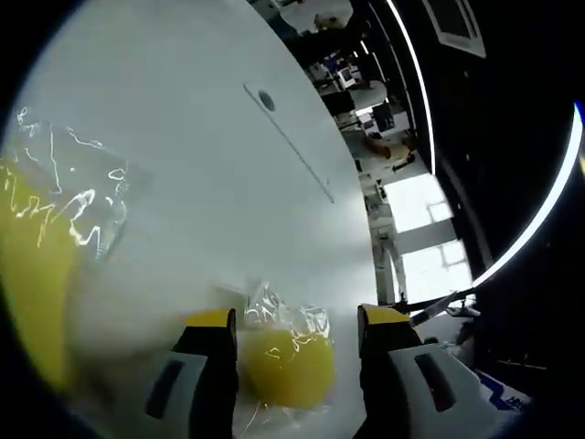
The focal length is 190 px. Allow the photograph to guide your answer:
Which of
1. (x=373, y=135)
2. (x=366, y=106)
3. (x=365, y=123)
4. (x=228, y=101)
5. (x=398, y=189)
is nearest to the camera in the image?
(x=228, y=101)

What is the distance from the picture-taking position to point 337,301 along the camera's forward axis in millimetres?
296

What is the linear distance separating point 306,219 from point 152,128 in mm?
218

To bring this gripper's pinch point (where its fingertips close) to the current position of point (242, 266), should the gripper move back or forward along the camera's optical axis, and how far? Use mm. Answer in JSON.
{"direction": "forward", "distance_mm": 21}

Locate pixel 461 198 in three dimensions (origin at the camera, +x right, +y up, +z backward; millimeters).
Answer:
(3854, 482, -3282)

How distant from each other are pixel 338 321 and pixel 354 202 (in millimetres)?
445

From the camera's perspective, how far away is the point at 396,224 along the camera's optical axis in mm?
4808

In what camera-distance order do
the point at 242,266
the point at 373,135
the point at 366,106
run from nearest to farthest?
the point at 242,266, the point at 366,106, the point at 373,135

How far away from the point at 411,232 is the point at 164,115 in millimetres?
5431

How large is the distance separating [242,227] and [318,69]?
9.501 ft

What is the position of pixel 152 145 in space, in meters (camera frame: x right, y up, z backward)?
(-0.095, 0.048, -0.095)

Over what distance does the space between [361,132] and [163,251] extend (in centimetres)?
238.6

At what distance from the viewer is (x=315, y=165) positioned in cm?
37.3

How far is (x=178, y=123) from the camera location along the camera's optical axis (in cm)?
11.6

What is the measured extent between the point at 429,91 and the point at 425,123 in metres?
1.73

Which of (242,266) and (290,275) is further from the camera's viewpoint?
(290,275)

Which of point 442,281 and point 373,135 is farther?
point 442,281

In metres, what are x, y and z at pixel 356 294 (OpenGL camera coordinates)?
(0.139, -0.173, -0.405)

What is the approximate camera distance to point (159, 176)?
0.10m

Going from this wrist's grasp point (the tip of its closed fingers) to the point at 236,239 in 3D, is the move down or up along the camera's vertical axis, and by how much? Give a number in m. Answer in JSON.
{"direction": "up", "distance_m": 0.035}

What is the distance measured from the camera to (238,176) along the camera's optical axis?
0.17 meters

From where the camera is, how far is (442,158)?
3.78 meters

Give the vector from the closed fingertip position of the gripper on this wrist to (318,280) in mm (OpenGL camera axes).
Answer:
(33, -33, -131)

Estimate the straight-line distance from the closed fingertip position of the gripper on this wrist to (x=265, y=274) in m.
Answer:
0.05

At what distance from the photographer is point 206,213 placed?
0.13 meters

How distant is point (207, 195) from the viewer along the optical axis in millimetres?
131
